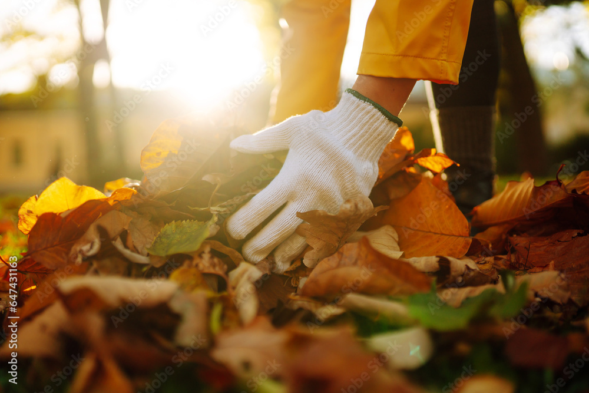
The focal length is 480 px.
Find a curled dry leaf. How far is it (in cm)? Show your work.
Pixel: (364, 274)
Endpoints: (311, 273), (430, 280)
Size in pixels = sqrt((430 - 311)^2 + (280 - 273)^2) = 119 px
Actual size: about 9.6 cm
Distance from the camera = focal length * actual size / size in pixels = 480 * 9.6 / 119 = 38.7 cm
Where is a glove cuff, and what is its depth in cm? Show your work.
Pixel: (363, 125)
Endpoints: (341, 99), (383, 149)
Size in pixels = sqrt((383 - 341)^2 + (149 - 99)^2) = 65 px
Actual size: about 7.5 cm
Distance from the camera = focal length * actual size / size in pixels = 480 * 7.5 / 65 = 55.4 cm
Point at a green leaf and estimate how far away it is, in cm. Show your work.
Pixel: (466, 310)
Endpoints: (410, 314), (525, 300)
Size in pixels = sqrt((525 - 410)^2 + (314 - 300)^2) = 116 px
Actual size: about 8.2 cm
Distance from the camera = focal length * actual size / size in pixels = 480 * 8.2 / 116 = 33.9 cm
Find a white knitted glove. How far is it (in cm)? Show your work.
Pixel: (311, 172)
Endpoints: (242, 250), (374, 103)
Size in pixels = sqrt((374 - 242)^2 + (250 - 103)^2) = 198 px
Actual size: about 22.1 cm
Distance from the camera = focal length * actual size / size in pixels = 480 * 22.1 / 198 = 53.6 cm
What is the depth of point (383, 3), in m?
0.53
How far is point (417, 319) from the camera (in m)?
0.33
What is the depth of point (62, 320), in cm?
33.1
